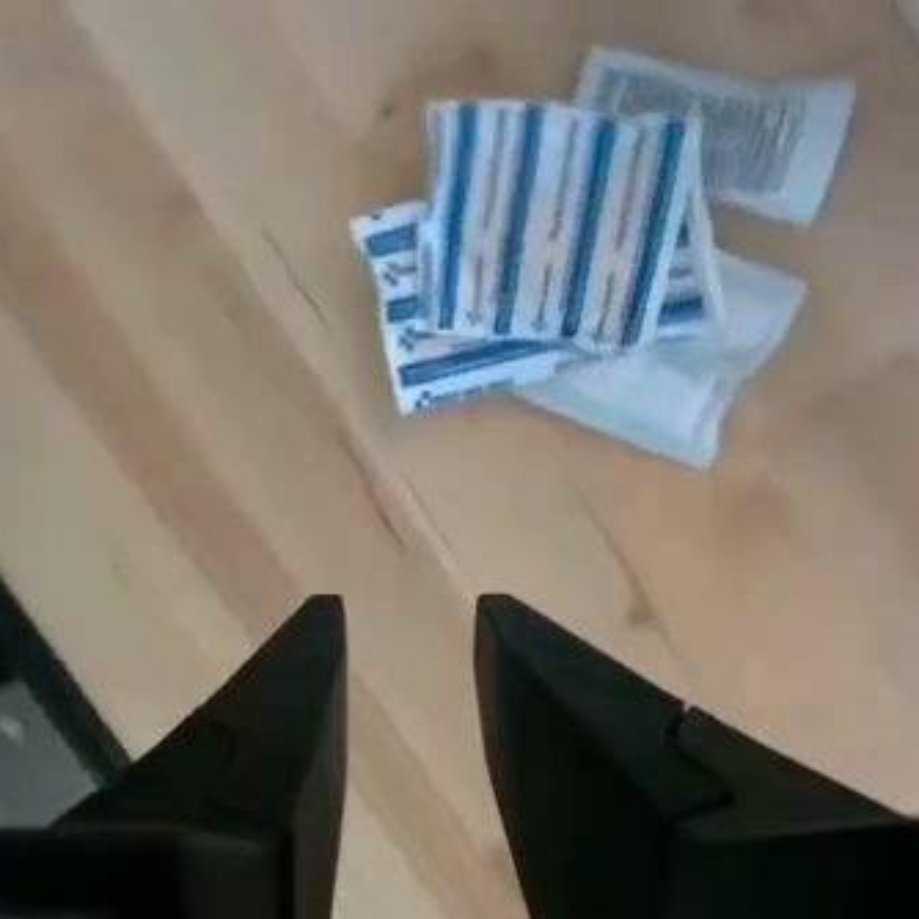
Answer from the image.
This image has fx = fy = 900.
- pre-approach end effector alignment for the white packet at pixel (x=774, y=125) (mm; use signs: + is right and up): (91, 63)
- the blue-striped packet at pixel (x=559, y=180) left or right of hand: right
- the blue-striped packet at pixel (x=559, y=180) forward offset from the fingertips along the approach axis (mm): 137
